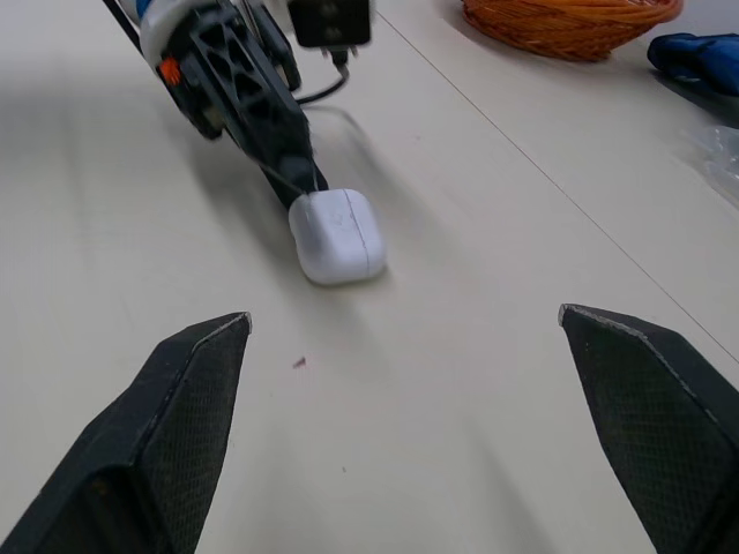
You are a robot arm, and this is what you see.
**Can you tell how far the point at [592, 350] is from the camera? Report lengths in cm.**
9.1 cm

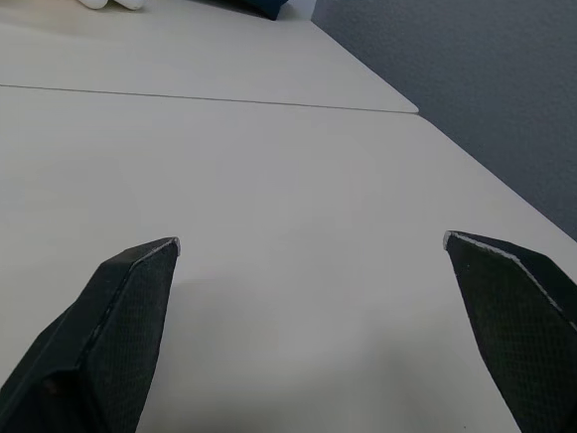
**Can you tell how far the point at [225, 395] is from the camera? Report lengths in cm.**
10.0 cm

